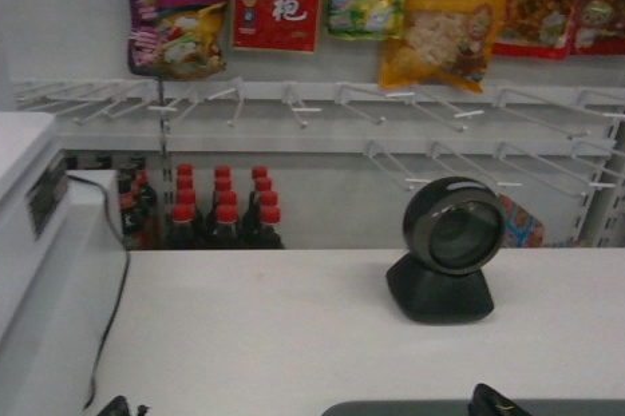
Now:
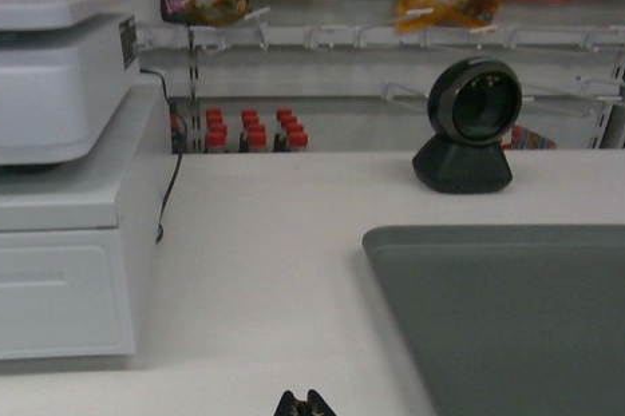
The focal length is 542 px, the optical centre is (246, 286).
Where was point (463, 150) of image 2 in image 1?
[440, 279]
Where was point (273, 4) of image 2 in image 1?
[249, 59]
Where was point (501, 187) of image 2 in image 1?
[481, 317]
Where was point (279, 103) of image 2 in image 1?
[255, 158]
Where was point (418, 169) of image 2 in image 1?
[392, 289]
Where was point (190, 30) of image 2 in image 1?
[160, 83]
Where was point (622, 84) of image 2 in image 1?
[613, 150]
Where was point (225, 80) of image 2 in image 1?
[198, 134]
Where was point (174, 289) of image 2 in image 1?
out of view
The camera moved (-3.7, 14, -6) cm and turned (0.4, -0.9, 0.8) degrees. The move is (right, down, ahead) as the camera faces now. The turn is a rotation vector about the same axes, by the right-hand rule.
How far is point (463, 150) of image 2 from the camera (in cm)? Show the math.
Match in image 1: (440, 279)
Lens distortion: small
Corrected for the turn = (440, 279) rotated by (-0.4, 0.9, -0.8) degrees = (450, 280)
Shift in y = 280 − 150 = 130 px
Pixels from centre = 280 − 286 = -6 px
Depth = (focal length × move down − pixels from centre × move ahead) / shift = (542 × 14 − (-6) × (-6)) / 130 = (7588 − 36) / 130 = 7552 / 130 = 58.1 cm
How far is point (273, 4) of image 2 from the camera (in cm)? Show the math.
Match in image 1: (249, 59)
Lens distortion: small
Corrected for the turn = (249, 59) rotated by (-0.4, 0.9, -0.8) degrees = (254, 63)
Shift in y = 63 − 4 = 59 px
Pixels from centre = 63 − 286 = -223 px
Depth = (focal length × move down − pixels from centre × move ahead) / shift = (542 × 14 − (-223) × (-6)) / 59 = (7588 − 1338) / 59 = 6250 / 59 = 105.9 cm
